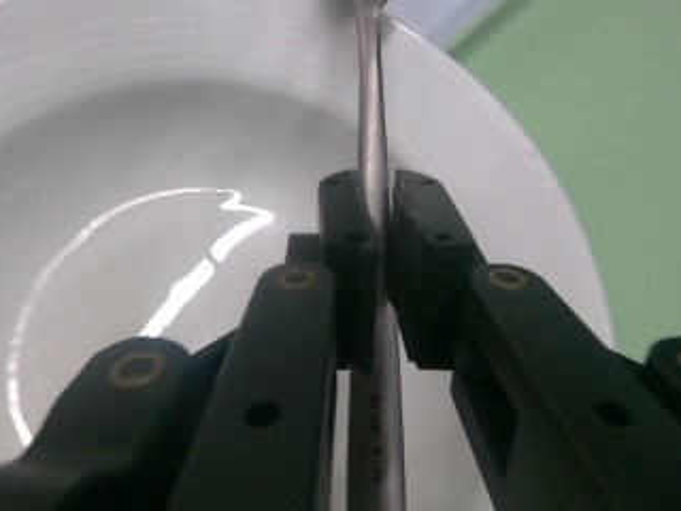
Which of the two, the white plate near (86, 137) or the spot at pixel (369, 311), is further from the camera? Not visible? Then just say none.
The white plate near (86, 137) is the farther one.
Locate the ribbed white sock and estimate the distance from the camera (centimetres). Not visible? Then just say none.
none
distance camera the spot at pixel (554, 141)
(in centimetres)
Close to 17.3 centimeters.
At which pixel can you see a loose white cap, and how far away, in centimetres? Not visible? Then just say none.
none
